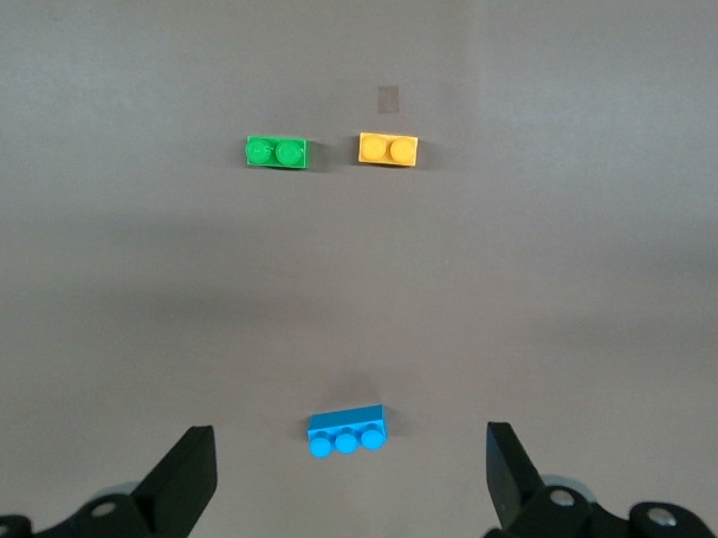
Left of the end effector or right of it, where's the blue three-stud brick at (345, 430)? left
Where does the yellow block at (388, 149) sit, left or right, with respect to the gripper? right
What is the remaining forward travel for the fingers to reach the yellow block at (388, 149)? about 13.6 inches
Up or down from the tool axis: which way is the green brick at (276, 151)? up
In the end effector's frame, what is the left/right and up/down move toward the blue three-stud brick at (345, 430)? left by 1.4 inches, down by 7.3 inches
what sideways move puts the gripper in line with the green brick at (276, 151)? left by 4.0 inches
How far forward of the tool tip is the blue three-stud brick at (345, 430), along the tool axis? about 15.3 inches
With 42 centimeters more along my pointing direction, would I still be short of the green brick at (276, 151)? no
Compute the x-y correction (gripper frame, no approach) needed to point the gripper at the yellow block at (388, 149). right by 0.6 inches, up by 5.9 inches
